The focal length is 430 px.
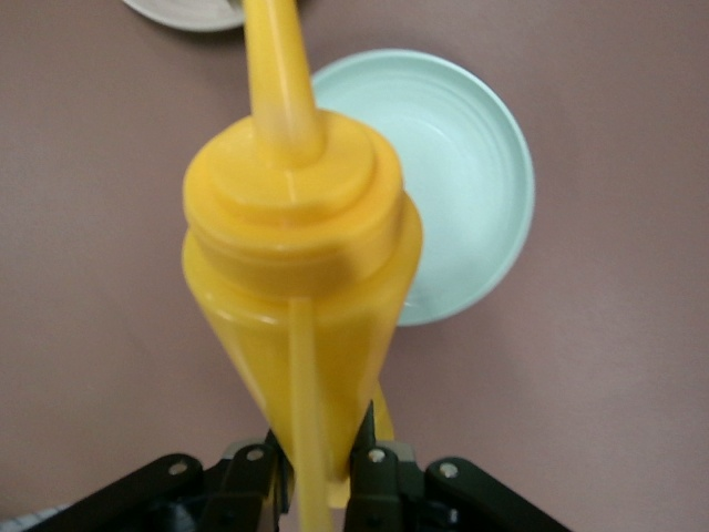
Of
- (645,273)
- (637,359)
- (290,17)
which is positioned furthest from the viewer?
(637,359)

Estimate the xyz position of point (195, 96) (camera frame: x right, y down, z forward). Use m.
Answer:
(-0.127, -0.134, 0.333)

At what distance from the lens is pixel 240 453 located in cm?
11.8

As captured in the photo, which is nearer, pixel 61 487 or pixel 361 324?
pixel 361 324

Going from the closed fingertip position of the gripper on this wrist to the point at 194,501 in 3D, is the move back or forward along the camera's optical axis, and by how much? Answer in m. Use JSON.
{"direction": "back", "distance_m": 0.058}

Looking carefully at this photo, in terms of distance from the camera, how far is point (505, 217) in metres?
0.312

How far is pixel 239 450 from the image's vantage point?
120 mm

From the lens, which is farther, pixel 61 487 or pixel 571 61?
pixel 61 487

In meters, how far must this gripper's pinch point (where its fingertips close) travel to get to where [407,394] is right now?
0.248

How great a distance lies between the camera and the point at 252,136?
0.250 feet

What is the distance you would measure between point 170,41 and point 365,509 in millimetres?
352

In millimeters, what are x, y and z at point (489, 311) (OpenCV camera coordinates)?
(110, 37, 357)

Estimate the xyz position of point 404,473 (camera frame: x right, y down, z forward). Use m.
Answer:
(0.013, 0.055, 0.114)

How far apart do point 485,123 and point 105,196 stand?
0.324m

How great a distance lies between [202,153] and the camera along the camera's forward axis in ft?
0.253

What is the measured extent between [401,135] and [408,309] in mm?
135

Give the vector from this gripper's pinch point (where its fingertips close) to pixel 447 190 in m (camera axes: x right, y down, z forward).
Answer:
(0.078, -0.118, 0.158)

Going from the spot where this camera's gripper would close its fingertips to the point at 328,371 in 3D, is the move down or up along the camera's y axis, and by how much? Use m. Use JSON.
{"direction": "up", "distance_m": 0.038}

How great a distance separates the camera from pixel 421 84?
29.3 cm

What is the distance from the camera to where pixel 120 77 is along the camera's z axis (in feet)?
1.106

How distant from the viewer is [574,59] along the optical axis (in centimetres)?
28.4

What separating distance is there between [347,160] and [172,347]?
16.00 inches

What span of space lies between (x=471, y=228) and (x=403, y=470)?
0.239 meters

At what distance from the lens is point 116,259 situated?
1.305ft

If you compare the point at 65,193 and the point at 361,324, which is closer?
the point at 361,324

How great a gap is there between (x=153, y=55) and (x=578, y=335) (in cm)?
40.5

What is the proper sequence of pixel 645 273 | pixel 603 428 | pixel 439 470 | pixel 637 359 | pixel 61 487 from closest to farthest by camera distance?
pixel 439 470 → pixel 645 273 → pixel 637 359 → pixel 603 428 → pixel 61 487
